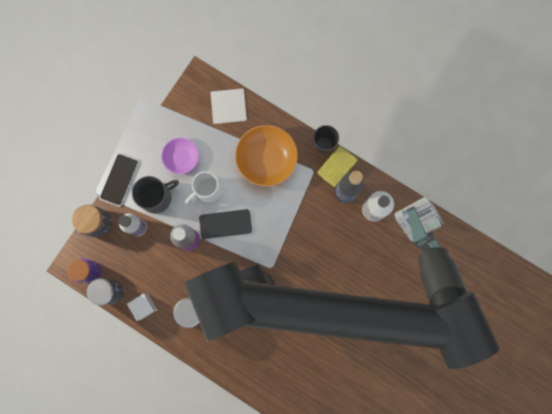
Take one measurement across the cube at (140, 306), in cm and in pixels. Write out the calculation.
Actual span ≈ 5.8 cm
Edge pixels: (132, 312), (151, 301)
Span in pixels = √((151 - 132)² + (312 - 301)²) = 22 px
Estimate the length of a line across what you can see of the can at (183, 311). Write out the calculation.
Actual span ≈ 6.9 cm
Edge pixels: (179, 301), (189, 327)
Span in pixels = √((189 - 179)² + (327 - 301)²) = 28 px
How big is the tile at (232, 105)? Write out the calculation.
Actual span ≈ 9.3 cm
Edge pixels: (212, 107), (244, 104)
Span in pixels = √((244 - 212)² + (107 - 104)²) = 32 px
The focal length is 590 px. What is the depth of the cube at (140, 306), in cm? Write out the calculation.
Distance = focal length × actual span / span in pixels = 590 × 5.8 / 22 = 155.5 cm
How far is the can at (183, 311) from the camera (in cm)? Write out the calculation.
Distance = focal length × actual span / span in pixels = 590 × 6.9 / 28 = 145.4 cm
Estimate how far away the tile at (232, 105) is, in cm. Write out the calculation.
Distance = focal length × actual span / span in pixels = 590 × 9.3 / 32 = 171.5 cm
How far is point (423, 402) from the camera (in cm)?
155.6
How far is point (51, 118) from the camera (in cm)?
257.2
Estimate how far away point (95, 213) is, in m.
1.518
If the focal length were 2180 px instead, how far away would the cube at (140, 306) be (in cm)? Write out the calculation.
Distance = focal length × actual span / span in pixels = 2180 × 5.8 / 22 = 574.7 cm
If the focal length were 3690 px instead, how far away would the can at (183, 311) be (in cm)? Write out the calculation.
Distance = focal length × actual span / span in pixels = 3690 × 6.9 / 28 = 909.3 cm
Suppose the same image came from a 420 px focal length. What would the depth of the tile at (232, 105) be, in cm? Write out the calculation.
Distance = focal length × actual span / span in pixels = 420 × 9.3 / 32 = 122.1 cm
